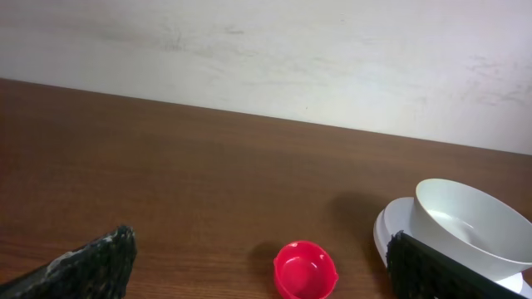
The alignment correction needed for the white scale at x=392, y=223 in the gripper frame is 152 mm to the right and 148 mm down.
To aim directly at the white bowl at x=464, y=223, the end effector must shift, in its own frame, down.
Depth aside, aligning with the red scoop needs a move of 40 mm to the right and 164 mm down.
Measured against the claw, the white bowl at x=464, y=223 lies right.
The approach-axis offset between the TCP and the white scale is 181 mm.
